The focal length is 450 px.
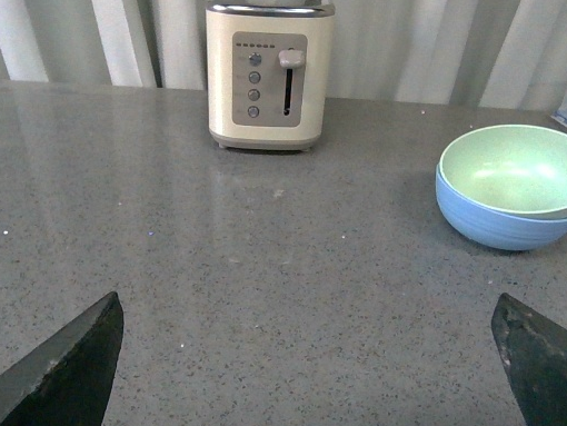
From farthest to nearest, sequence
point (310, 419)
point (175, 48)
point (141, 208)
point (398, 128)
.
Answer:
point (175, 48), point (398, 128), point (141, 208), point (310, 419)

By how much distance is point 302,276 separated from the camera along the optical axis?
37.9 cm

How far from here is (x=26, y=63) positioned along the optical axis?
2.516ft

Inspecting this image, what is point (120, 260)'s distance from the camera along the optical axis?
380 millimetres

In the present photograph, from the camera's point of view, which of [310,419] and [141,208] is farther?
[141,208]

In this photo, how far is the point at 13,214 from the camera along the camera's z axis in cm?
43.1

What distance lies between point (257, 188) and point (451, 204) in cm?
20.6

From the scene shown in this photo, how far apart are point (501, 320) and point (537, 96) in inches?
32.76

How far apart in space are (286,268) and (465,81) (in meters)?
0.591

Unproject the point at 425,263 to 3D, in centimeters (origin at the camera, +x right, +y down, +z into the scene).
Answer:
(12.8, 4.5, 40.7)

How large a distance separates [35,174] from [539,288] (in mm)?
534

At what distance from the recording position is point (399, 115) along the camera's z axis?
742 mm

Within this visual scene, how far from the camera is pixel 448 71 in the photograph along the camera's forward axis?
0.763 m

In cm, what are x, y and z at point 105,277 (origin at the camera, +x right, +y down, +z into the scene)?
(-14.8, 5.4, 36.1)

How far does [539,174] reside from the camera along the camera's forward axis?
0.466 metres

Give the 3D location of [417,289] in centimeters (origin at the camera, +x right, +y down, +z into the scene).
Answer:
(11.2, 6.4, 37.5)

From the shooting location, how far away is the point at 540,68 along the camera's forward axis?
771mm

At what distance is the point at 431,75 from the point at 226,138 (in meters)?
0.412

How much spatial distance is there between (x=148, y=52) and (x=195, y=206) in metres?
0.436

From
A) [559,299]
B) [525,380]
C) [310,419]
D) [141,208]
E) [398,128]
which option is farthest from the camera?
[398,128]

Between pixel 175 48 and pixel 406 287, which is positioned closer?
pixel 406 287

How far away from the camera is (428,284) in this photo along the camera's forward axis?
1.253ft
